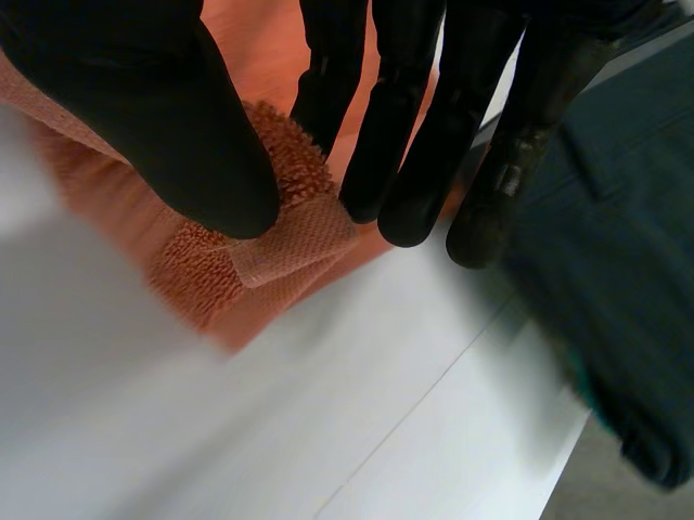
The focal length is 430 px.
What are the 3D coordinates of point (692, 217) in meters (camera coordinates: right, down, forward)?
(0.189, -0.021, 0.229)

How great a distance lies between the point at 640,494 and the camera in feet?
2.838

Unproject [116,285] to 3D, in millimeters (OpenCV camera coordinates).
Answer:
(-93, 12, 175)

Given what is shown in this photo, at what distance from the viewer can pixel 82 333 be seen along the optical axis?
16.4 cm

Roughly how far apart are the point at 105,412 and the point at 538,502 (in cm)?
28.6

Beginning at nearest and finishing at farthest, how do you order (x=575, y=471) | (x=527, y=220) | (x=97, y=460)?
(x=97, y=460) → (x=527, y=220) → (x=575, y=471)

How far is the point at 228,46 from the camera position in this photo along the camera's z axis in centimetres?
22.7

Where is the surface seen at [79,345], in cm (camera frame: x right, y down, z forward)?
(-10.1, 3.4, 16.3)

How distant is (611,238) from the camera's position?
0.738ft

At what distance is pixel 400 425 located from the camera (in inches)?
9.48

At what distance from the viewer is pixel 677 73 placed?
0.249m

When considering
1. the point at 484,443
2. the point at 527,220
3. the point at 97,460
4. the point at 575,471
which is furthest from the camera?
the point at 575,471

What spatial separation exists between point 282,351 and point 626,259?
18.5cm

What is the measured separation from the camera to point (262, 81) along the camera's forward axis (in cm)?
23.6

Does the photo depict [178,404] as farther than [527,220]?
No

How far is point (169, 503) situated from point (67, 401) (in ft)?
0.187

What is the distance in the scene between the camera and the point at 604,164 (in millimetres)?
230

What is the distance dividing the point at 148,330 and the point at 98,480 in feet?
0.187

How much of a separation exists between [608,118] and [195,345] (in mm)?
247

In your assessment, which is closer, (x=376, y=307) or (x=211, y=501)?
(x=211, y=501)

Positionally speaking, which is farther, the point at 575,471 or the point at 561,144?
the point at 575,471

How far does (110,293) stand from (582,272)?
0.747ft

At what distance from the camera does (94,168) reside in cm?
17.3
